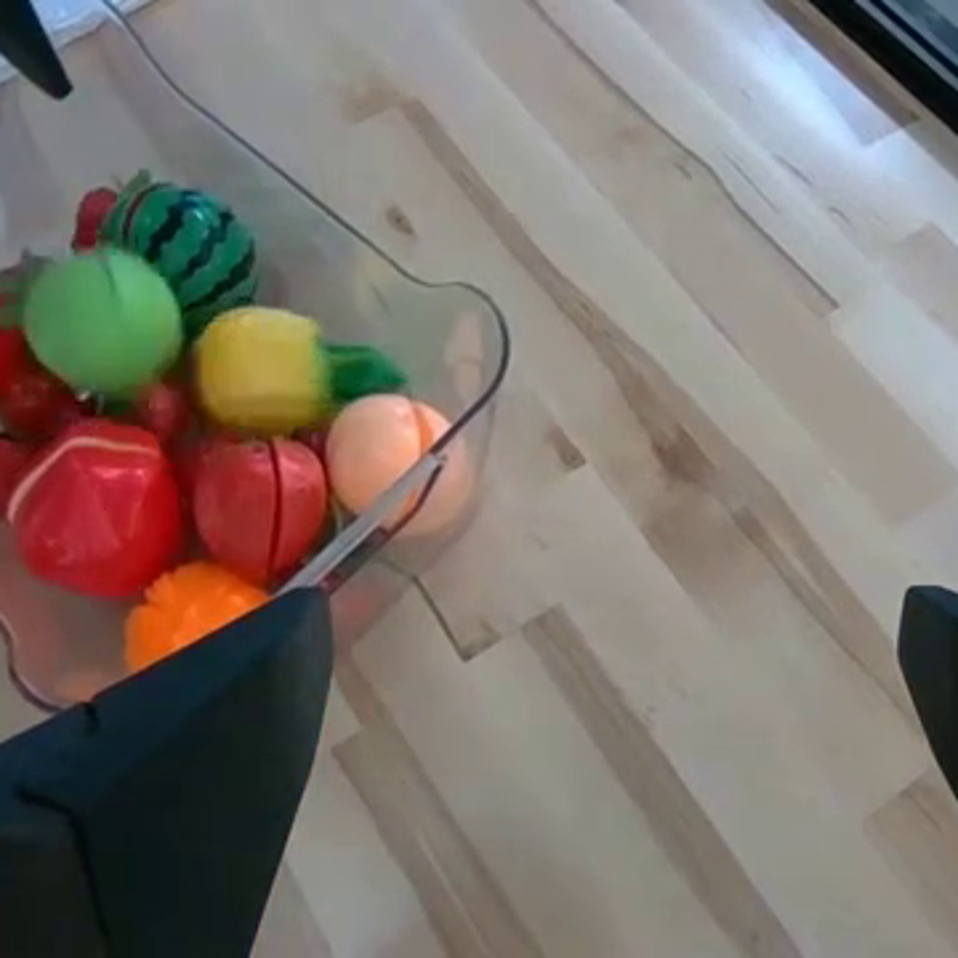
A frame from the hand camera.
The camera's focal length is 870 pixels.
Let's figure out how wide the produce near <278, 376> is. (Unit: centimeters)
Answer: Approximately 4.5 cm.
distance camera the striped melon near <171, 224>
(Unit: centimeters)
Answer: Approximately 33.2 cm.
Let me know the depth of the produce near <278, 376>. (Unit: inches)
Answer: Approximately 13.0 in.
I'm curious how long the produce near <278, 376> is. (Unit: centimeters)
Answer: Approximately 7.5 cm.
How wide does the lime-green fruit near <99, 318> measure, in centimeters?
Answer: Approximately 5.1 cm.
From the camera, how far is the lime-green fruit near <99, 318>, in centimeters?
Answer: Approximately 30.5 cm.
